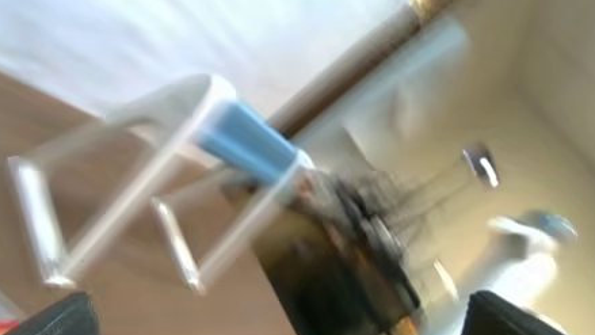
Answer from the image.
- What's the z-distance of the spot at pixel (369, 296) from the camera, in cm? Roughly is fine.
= 219
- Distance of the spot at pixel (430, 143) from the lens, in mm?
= 3325
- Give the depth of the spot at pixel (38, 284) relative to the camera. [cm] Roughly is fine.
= 44
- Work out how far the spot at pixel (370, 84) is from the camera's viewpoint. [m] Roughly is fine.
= 1.18
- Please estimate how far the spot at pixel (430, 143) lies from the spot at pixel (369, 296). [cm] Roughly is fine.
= 153
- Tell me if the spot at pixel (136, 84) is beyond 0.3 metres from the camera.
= yes
